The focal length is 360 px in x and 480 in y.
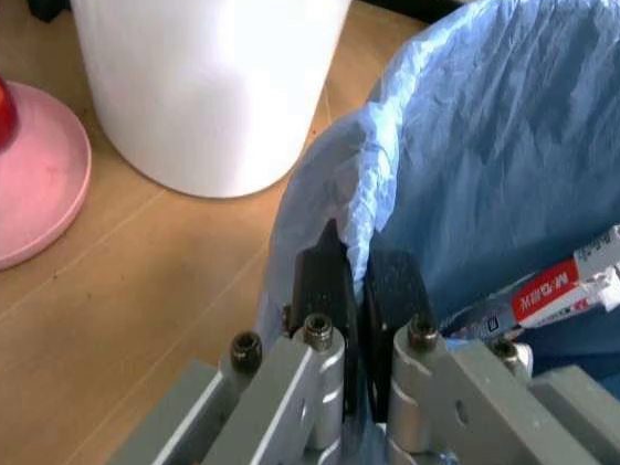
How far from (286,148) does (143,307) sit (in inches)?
9.71

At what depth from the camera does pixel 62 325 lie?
0.390 m

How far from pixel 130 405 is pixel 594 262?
408 mm

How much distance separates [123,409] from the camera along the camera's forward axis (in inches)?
14.66

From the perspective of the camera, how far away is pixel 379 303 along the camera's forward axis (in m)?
0.091

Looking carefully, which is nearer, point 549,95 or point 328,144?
point 328,144

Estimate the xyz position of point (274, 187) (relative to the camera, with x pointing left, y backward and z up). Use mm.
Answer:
(54, -560, 53)

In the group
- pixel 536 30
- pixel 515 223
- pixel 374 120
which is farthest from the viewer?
pixel 515 223

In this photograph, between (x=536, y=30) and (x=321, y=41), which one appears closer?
(x=536, y=30)

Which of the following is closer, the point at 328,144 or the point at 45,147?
the point at 328,144

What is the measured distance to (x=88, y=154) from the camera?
0.461m

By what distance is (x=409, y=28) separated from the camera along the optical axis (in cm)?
92.5

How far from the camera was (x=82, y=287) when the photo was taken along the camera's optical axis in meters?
0.412

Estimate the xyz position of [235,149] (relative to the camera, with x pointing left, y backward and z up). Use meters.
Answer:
(0.095, -0.467, 0.080)

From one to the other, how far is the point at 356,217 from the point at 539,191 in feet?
0.464

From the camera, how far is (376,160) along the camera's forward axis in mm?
101

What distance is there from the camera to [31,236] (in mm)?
406

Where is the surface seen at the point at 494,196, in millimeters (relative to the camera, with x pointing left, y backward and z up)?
(-102, -193, 15)

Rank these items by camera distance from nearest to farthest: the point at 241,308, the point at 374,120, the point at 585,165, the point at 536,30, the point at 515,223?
the point at 374,120 → the point at 536,30 → the point at 585,165 → the point at 515,223 → the point at 241,308

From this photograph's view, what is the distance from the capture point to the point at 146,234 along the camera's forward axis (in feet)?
1.522

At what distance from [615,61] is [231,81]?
338 mm

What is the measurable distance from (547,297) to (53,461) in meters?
0.422

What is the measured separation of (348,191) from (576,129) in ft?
0.447
